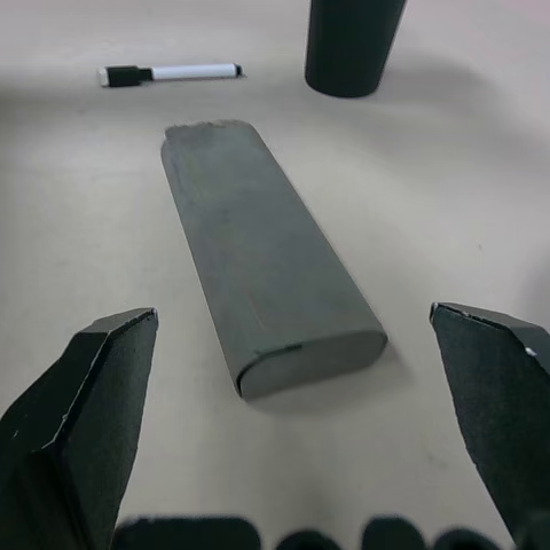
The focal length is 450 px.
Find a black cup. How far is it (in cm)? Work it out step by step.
Pixel: (351, 44)
Edges: (308, 43), (390, 50)
Apparent size = √((390 - 308)² + (50 - 43)²) = 82 px
True size ≈ 5.7 cm
Depth = focal length · true size / apparent size = 450 · 5.7 / 82 = 31.3 cm
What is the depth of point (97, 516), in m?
0.067
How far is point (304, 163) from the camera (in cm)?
26.4
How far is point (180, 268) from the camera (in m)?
0.204
